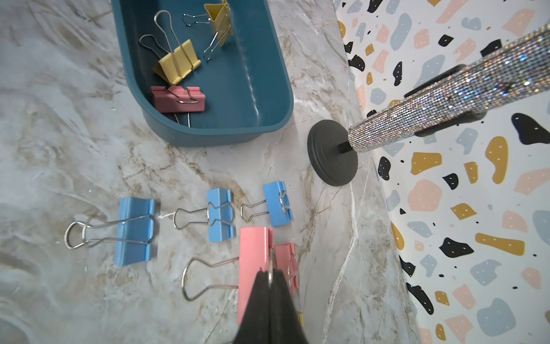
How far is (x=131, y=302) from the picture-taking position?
0.540ft

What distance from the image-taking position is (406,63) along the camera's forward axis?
1.307 feet

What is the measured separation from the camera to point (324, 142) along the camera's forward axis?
31.9 centimetres

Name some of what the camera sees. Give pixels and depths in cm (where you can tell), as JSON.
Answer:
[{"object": "pink clip", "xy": [254, 261]}, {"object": "black round stand", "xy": [333, 153], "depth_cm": 32.0}]

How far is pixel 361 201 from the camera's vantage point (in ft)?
1.188

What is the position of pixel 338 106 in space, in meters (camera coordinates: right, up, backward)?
(0.139, 0.123, -0.397)

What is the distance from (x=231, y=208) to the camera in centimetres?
22.4

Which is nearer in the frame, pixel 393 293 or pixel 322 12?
pixel 393 293

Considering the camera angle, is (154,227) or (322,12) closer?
(154,227)

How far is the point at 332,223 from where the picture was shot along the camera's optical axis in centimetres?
30.8

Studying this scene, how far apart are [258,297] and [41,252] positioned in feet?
0.600

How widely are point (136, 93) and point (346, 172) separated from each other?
0.986ft

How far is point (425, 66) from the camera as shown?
373 millimetres

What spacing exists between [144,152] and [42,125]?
0.244 feet

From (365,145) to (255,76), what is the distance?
174mm

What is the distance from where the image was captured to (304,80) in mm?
359

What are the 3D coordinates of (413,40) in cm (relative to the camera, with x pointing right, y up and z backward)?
(28.5, 24.3, -38.5)
